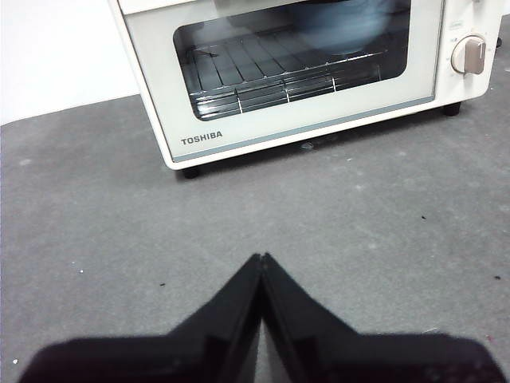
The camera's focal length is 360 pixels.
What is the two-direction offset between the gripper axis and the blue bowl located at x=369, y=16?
Right by 9.8 centimetres, up by 10.5 centimetres.

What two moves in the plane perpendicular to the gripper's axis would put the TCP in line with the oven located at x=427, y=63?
Right by 16.8 centimetres, up by 6.4 centimetres.

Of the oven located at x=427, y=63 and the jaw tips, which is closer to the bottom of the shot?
The jaw tips.

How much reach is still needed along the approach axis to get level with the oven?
28.7 centimetres.

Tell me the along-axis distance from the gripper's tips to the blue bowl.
26.4 centimetres.

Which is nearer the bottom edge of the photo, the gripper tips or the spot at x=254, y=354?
The spot at x=254, y=354.

